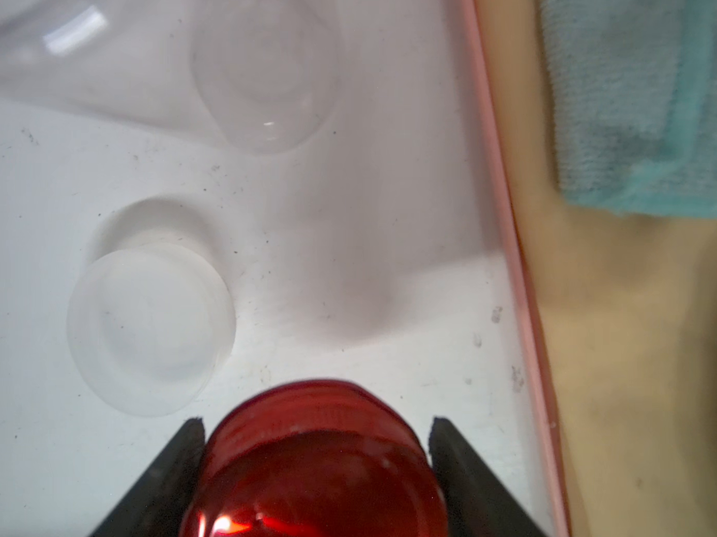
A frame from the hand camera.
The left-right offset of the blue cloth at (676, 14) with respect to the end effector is 10 cm to the right.
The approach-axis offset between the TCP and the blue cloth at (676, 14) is 5 cm.
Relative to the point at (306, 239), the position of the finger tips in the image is lower.
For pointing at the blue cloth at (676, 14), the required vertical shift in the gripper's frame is up.
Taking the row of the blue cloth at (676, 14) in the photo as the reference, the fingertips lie below it.
